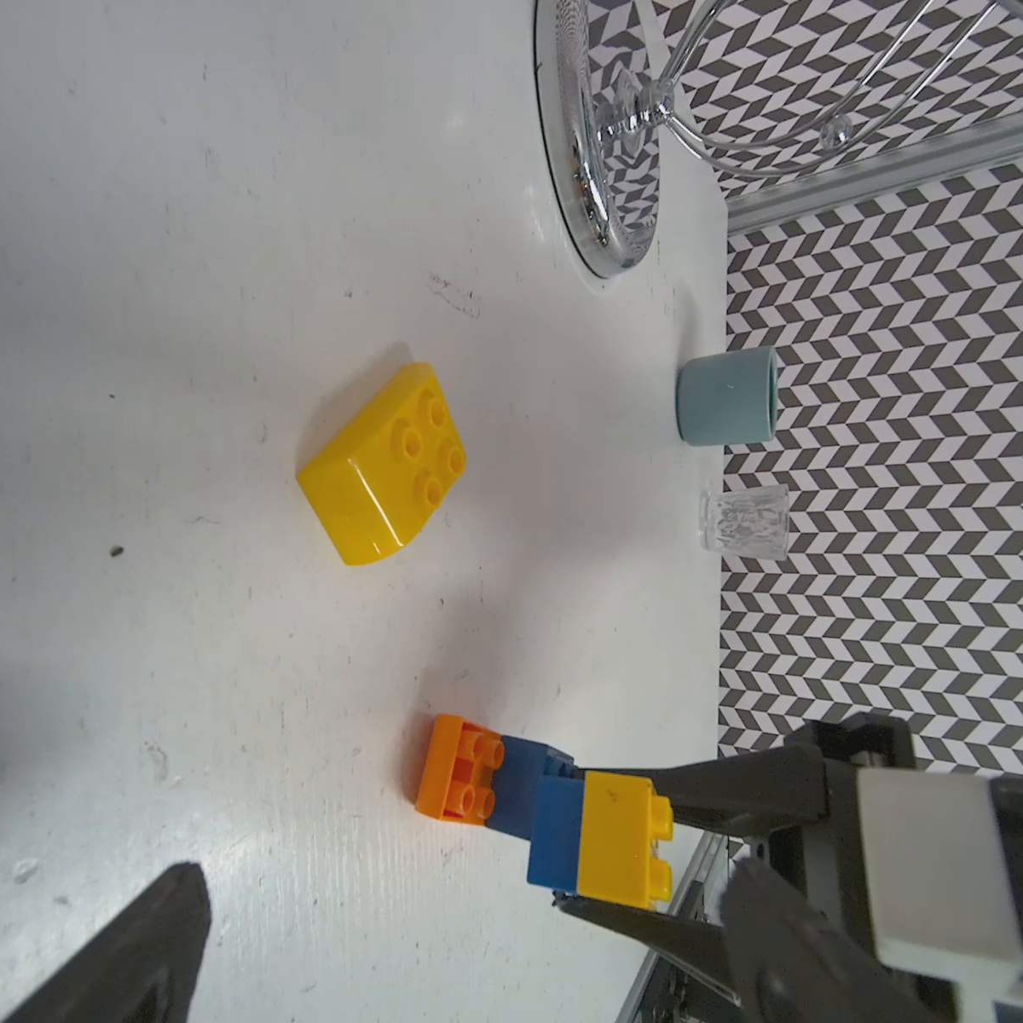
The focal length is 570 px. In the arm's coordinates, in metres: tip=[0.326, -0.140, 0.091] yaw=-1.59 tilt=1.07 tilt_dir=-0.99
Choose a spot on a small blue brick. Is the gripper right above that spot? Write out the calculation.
Small blue brick: at (560, 794)
Going straight down, the gripper lands at: (175, 781)
Offset right in the image ~ 0.100 m
Offset up in the image ~ -0.020 m
Image right, in the arm's axes = (cos(yaw), sin(yaw)) = (cos(-1.59), sin(-1.59)) = (-0.019, -1.000)
Image up, in the arm's axes = (-sin(yaw), cos(yaw)) = (1.000, -0.019)
Move = offset right * image right + offset up * image up = 0.100 * (-0.019, -1.000) + (-0.020) * (1.000, -0.019) = (-0.022, -0.100) m
Goal = tip + move = (0.326, -0.140) + (-0.022, -0.100) = (0.304, -0.240) m
Distance to move = sqrt((-0.022)**2 + (-0.100)**2) = 0.102 m
Lined up (within 0.02 m)? 0.102 >= 0.02, so no
